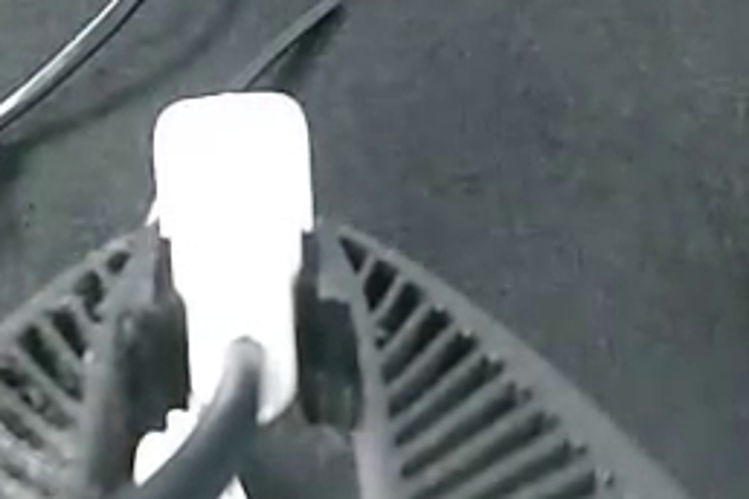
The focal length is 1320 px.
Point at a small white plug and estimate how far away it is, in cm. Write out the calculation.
Pixel: (233, 195)
Opposite edges: (172, 258), (300, 258)
Span in pixels = 300 - 172 = 128 px
Real span ≈ 1.2 cm
Depth = focal length * real span / span in pixels = 1320 * 1.2 / 128 = 12.4 cm
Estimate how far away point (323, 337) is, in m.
0.122
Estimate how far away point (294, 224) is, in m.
0.130
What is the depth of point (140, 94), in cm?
28.0
